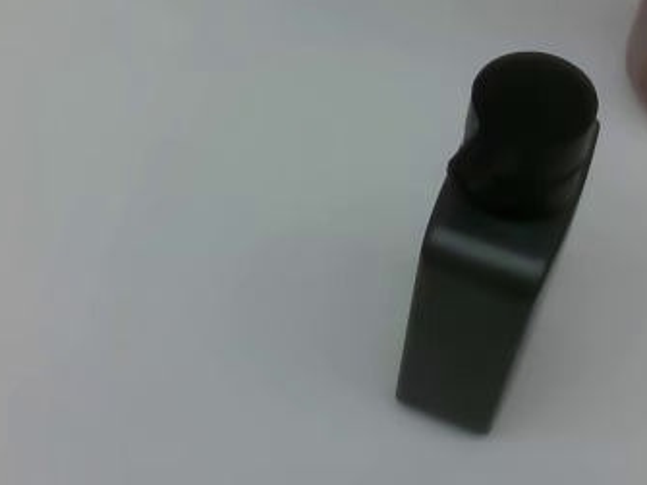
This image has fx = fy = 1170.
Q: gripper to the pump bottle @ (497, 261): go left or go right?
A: Right.
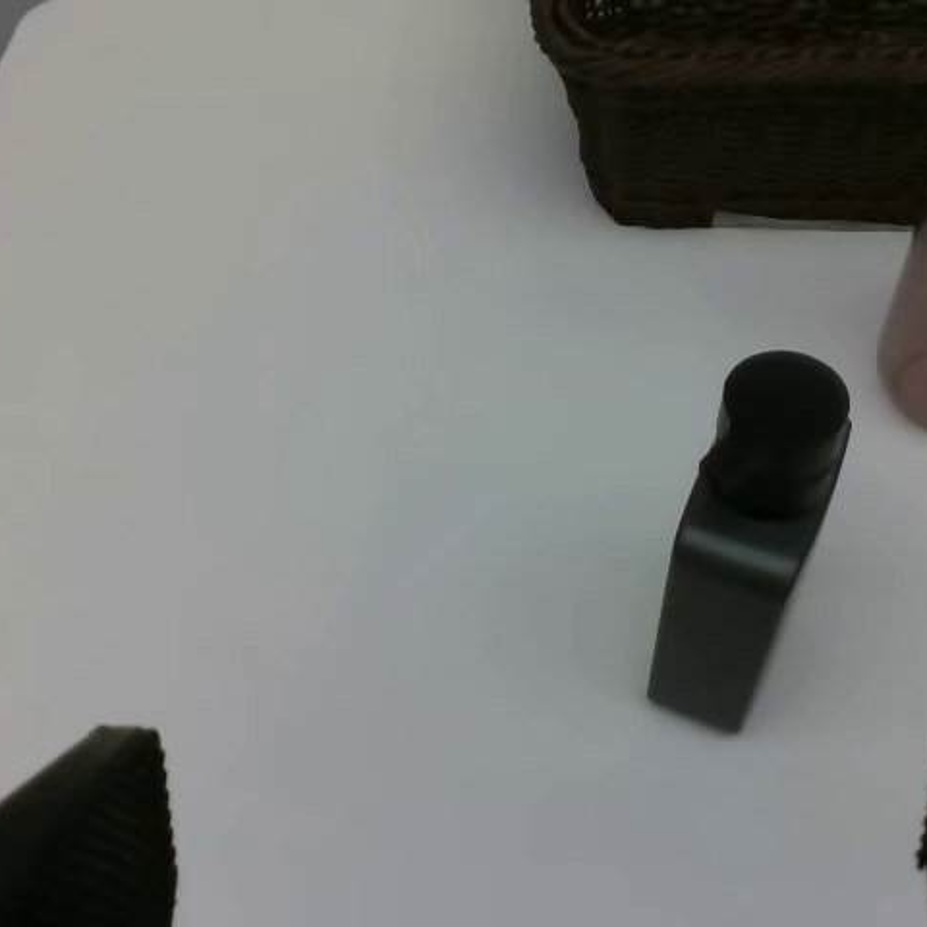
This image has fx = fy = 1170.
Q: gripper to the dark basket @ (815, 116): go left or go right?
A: Right.
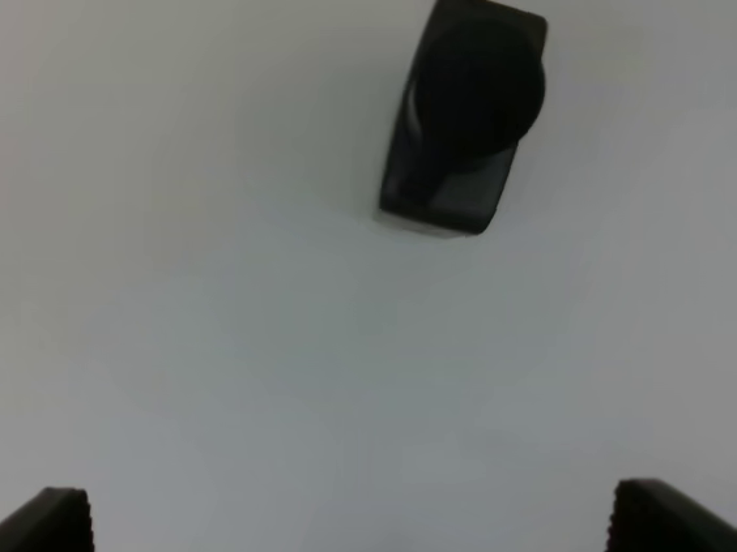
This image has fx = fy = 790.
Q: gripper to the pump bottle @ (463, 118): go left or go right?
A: Right.
